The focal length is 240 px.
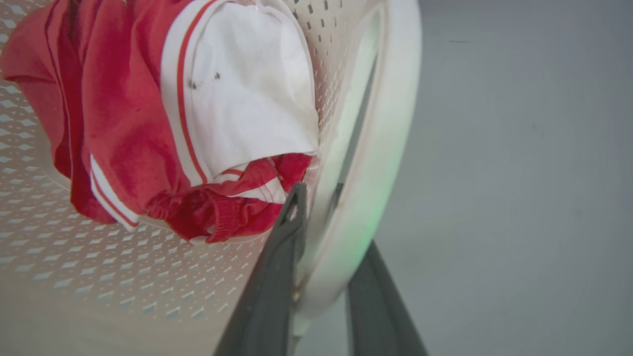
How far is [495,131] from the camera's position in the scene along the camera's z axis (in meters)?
0.331

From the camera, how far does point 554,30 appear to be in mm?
346

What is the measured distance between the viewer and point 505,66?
33.3cm

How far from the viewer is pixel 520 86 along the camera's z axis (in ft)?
1.097

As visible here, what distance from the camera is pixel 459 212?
321 mm

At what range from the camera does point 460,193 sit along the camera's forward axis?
0.326m

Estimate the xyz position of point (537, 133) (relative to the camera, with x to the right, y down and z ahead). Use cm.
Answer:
(31.5, -6.0, 32.9)

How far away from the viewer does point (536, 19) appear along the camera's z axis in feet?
1.147

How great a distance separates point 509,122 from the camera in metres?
0.332

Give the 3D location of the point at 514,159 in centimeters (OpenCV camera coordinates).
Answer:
(28.1, -2.2, 33.0)

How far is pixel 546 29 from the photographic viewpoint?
347 millimetres

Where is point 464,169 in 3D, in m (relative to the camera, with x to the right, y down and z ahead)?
(0.207, -0.009, 0.330)
